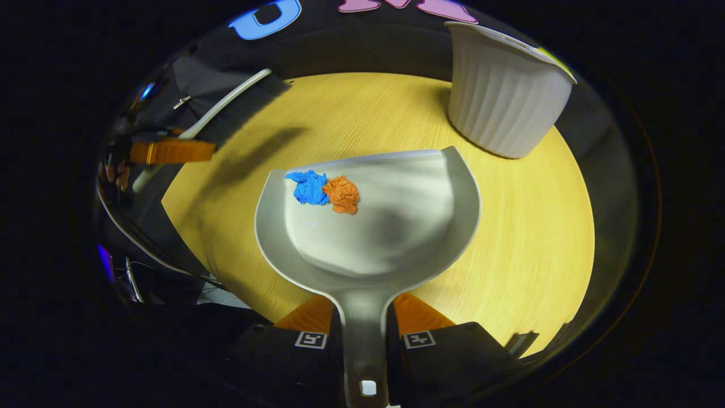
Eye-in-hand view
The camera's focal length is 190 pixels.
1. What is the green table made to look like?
The table is yellow, with a wood-like look.
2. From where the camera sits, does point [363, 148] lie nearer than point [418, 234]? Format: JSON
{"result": false}
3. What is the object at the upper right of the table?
It is a white bin with ridged sides.
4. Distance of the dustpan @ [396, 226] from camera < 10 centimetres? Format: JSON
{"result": false}
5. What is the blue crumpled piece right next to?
An orange crumpled piece.
